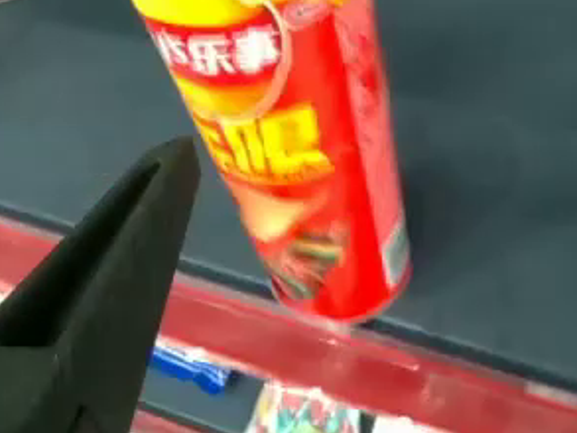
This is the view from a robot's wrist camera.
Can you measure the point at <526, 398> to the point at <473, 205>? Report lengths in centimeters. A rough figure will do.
9
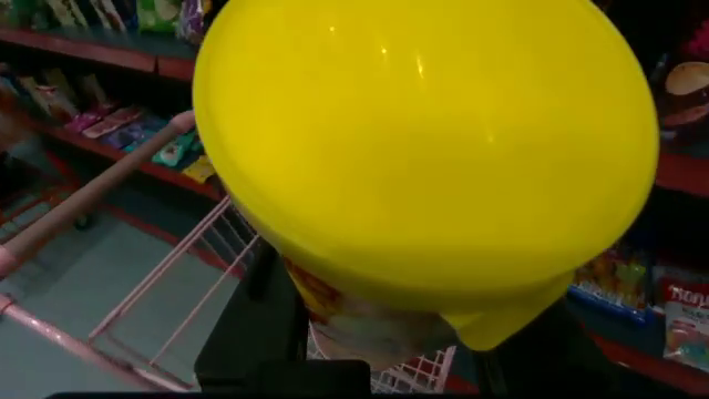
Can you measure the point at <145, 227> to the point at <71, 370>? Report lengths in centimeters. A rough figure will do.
63
